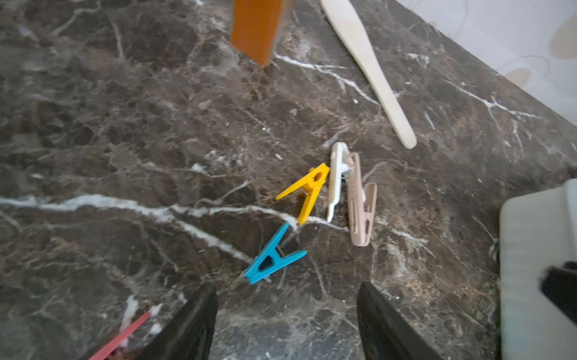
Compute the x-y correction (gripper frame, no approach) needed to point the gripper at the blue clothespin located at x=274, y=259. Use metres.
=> left 0.009 m, down 0.032 m
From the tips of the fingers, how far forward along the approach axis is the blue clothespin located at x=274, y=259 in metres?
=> approx. 0.049 m
